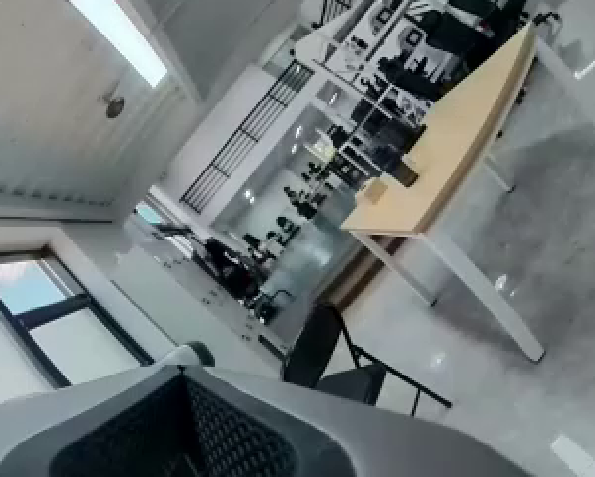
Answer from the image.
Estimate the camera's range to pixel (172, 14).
The estimated depth of pixel (172, 14) from the camera is 196.9cm.

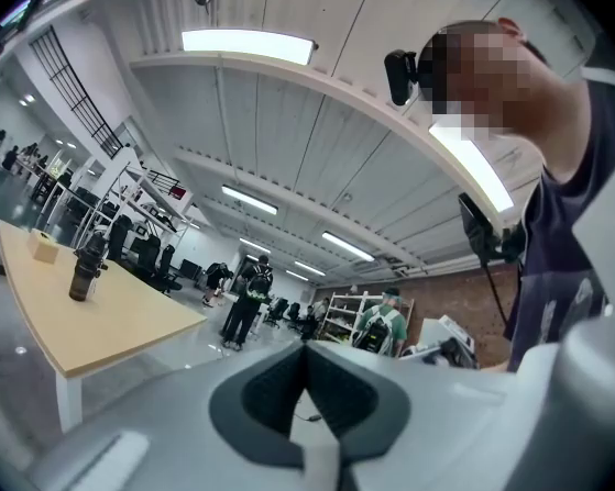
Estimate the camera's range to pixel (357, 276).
The estimated depth of pixel (357, 276) from the camera is 473.2cm.

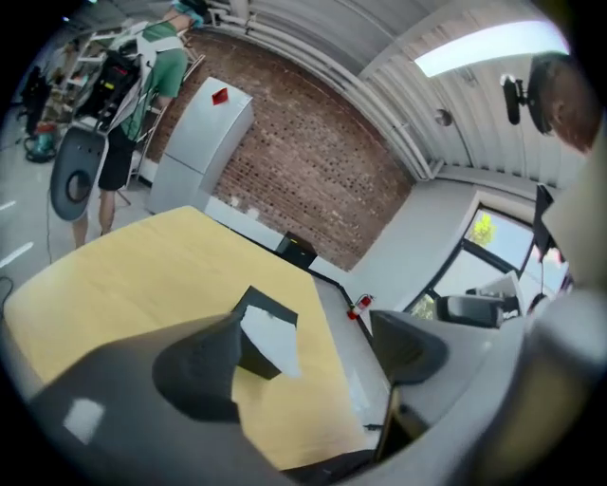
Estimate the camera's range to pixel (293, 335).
The estimated depth of pixel (293, 335) from the camera is 20.9cm.

